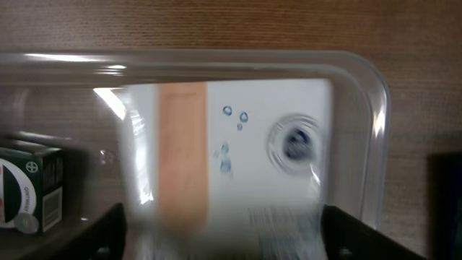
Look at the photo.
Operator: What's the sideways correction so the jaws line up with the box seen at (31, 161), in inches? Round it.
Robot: left by 5
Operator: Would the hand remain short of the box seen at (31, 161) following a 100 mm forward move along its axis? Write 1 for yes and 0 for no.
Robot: 0
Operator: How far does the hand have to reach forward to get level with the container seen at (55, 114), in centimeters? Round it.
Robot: 10
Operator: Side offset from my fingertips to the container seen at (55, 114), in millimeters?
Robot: left by 141
